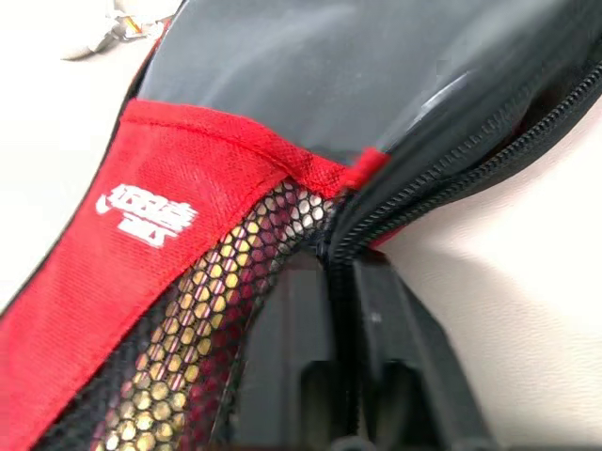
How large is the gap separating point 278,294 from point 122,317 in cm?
3.9

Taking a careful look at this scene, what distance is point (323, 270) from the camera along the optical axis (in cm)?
7.8

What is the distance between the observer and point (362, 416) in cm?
6.6

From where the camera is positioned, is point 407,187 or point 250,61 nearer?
point 407,187

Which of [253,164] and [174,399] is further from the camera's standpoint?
[253,164]

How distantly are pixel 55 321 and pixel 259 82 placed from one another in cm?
8.9

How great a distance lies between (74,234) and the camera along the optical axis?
0.336ft

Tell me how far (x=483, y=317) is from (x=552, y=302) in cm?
1.7

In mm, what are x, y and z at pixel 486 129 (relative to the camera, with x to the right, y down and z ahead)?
(47, -23, 89)

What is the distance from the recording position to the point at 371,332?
6.3 centimetres

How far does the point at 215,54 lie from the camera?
131mm

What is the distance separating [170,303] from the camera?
0.082 metres

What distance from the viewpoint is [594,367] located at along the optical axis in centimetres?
8.4

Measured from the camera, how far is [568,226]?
0.325ft

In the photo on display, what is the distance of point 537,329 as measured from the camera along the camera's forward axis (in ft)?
0.295

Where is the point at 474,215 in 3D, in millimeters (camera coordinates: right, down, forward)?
(51, -3, 106)

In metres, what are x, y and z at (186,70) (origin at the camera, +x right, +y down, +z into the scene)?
(-0.037, -0.053, 0.127)

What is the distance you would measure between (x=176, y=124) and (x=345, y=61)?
5.6 centimetres

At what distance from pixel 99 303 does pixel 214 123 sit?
5.6 centimetres

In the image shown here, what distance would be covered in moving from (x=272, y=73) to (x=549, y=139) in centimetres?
8.3
